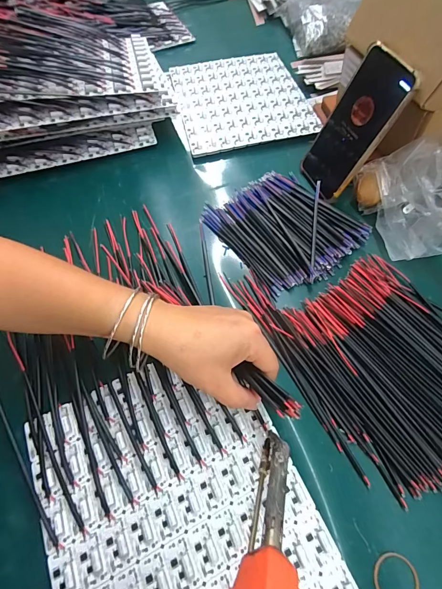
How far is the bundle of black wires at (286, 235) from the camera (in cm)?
41.3
